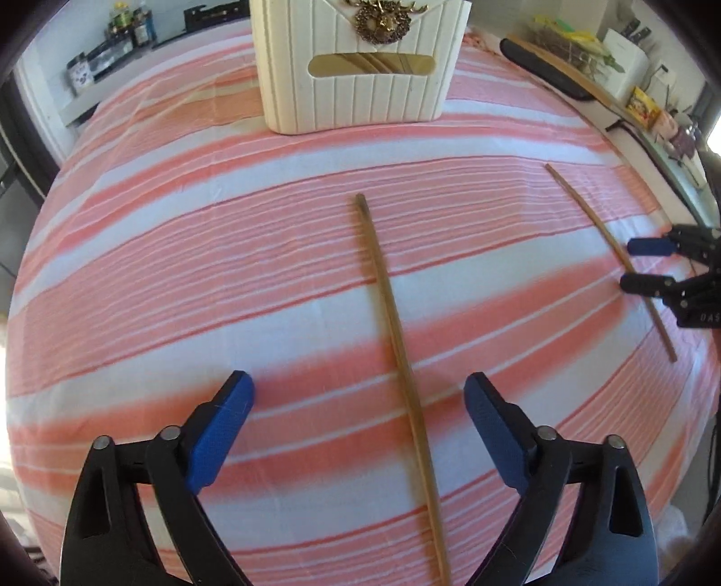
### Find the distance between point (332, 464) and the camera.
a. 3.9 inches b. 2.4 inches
a.

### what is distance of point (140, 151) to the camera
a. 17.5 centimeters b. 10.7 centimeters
a.

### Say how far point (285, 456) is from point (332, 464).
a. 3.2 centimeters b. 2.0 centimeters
b.

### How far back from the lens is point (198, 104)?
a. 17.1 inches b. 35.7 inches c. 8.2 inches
c.

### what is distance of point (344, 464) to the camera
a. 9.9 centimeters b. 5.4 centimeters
a.

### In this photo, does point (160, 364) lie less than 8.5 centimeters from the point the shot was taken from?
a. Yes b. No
b.

